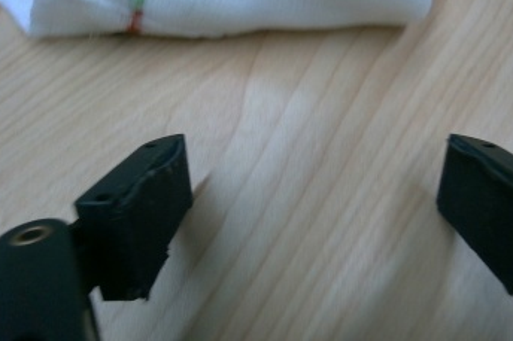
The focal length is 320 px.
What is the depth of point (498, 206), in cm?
7.1
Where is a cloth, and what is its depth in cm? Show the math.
Pixel: (276, 9)
Edge pixels: (9, 11), (427, 11)
Span in the image = 427 - 9 = 418 px
Physical span: about 16.6 cm
Depth = focal length * physical span / span in the image = 320 * 16.6 / 418 = 12.7 cm
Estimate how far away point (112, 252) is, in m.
0.063
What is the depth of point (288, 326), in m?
0.086
